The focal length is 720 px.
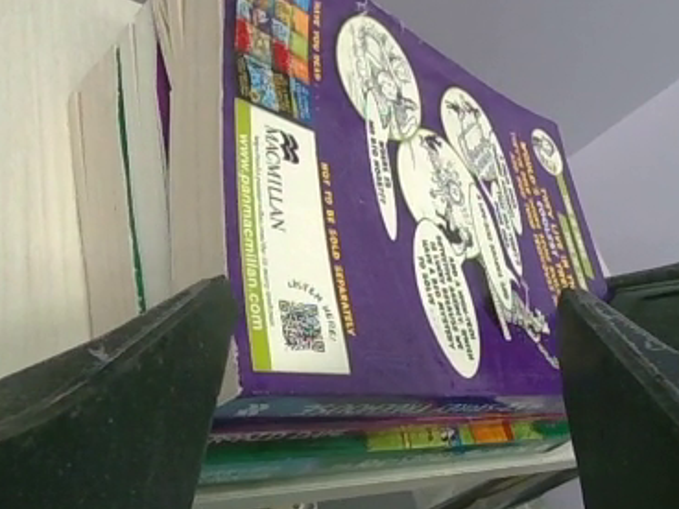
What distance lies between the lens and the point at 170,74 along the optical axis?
19.6cm

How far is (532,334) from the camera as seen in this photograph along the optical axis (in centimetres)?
24.4

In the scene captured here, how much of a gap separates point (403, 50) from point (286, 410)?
0.447 feet

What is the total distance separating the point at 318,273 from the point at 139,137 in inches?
2.64

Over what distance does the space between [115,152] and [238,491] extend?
0.102m

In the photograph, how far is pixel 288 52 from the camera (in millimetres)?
199

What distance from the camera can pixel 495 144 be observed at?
27.8cm

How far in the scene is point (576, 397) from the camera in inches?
5.19

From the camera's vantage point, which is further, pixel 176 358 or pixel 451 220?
pixel 451 220

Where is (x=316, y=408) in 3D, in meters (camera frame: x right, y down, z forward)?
(-0.005, 0.036, 0.174)

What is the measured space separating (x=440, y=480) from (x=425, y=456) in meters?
0.035

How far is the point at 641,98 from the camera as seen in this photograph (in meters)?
0.874

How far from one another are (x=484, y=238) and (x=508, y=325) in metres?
0.031

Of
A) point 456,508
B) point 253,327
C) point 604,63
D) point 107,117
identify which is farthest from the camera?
point 604,63

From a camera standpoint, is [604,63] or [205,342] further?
[604,63]

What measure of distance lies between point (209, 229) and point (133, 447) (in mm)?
69

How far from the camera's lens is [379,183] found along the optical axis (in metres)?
0.213

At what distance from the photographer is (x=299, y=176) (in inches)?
7.41

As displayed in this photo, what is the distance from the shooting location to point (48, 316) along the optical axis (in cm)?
20.0

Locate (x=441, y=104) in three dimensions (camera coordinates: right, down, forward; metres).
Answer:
(0.037, -0.054, 0.257)

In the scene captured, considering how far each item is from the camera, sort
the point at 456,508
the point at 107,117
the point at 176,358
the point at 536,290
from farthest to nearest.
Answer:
the point at 456,508
the point at 536,290
the point at 107,117
the point at 176,358

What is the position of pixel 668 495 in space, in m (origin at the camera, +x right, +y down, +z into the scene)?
(0.039, 0.028, 0.083)

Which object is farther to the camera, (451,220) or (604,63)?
(604,63)
